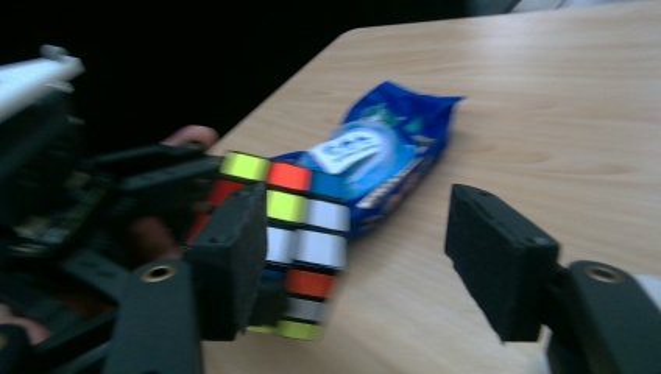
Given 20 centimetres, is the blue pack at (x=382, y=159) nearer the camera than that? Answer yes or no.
No.
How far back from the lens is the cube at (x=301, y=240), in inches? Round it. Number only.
6
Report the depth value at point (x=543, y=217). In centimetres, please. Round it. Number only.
23
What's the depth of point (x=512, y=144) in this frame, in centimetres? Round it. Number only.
29
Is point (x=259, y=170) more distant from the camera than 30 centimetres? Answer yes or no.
No.
